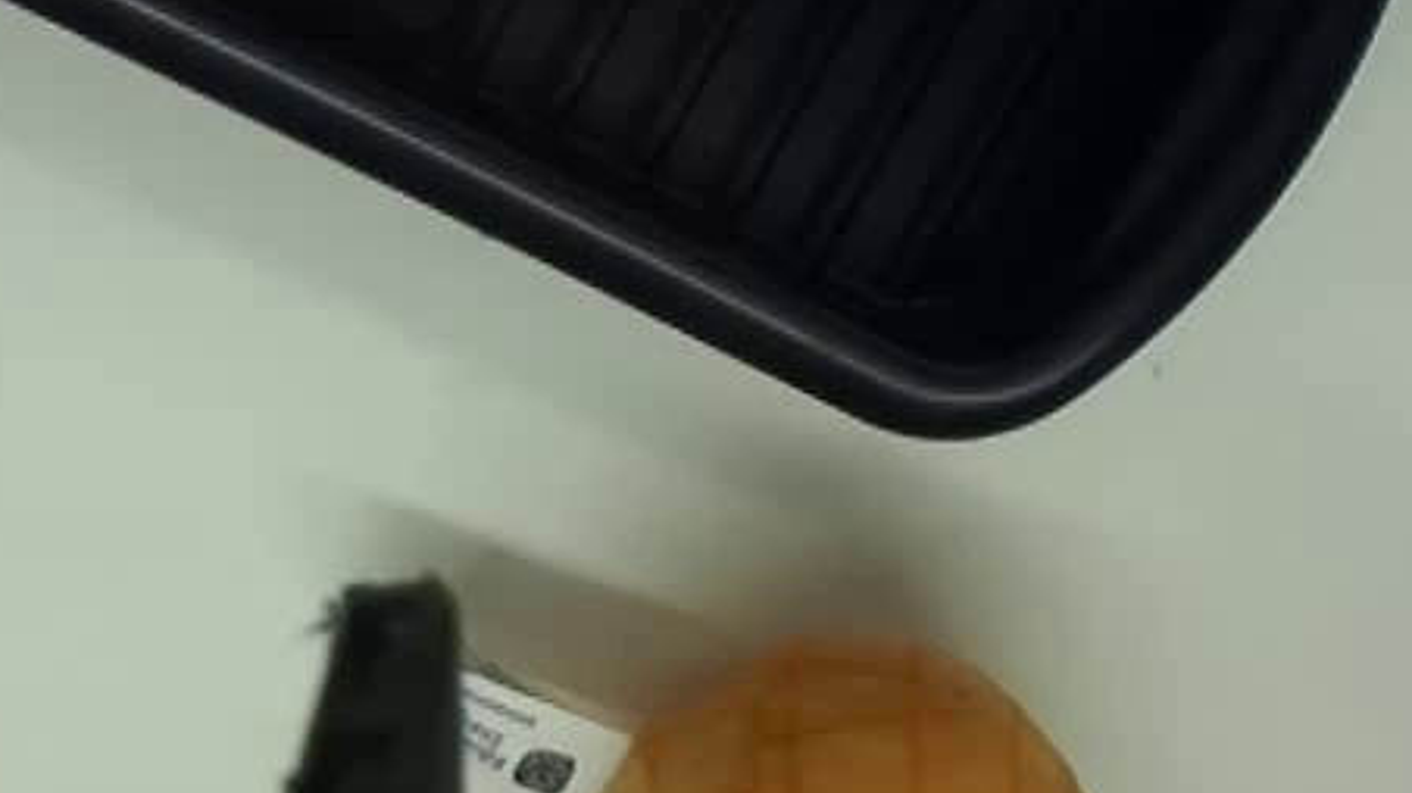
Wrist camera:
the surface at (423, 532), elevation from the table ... 0.0 cm
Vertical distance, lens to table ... 37.3 cm
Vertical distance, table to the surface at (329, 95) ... 2.1 cm
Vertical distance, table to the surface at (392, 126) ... 2.1 cm
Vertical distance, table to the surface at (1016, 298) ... 1.5 cm
